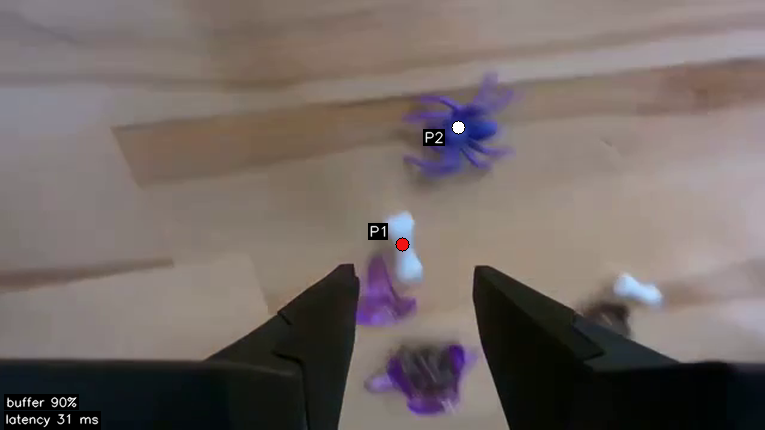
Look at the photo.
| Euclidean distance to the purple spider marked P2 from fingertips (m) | 0.045 |
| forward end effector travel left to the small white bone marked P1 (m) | 0.017 |
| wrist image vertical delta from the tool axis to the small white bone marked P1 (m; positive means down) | -0.005 |
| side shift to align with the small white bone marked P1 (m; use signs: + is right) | -0.005 |
